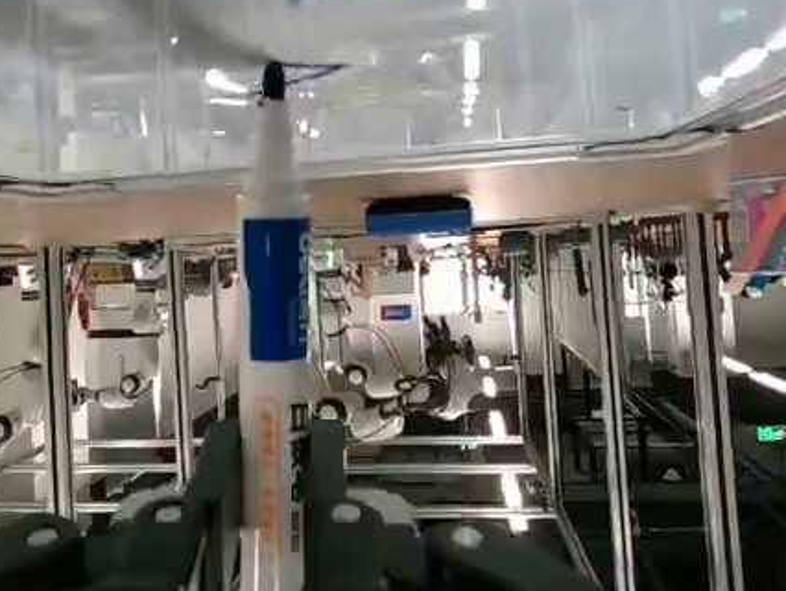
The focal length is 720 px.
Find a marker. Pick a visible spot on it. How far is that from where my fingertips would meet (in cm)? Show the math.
Where the fingertips would meet: at (278, 455), depth ≈ 15.6 cm
Marker: at (273, 229), depth ≈ 13.5 cm
Ahead = object depth - fingertip depth = 13.5 - 15.6 = -2.1 cm
Right of the fingertips ≈ 0.0 cm
Down from the fingertips ≈ -4.9 cm
Distance = √(ahead² + right² + down²) = √((-2.1)² + 0.0² + (-4.9)²) = 5.3 cm
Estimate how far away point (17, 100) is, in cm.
16.3
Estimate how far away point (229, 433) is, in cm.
14.0
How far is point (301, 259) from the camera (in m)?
0.14
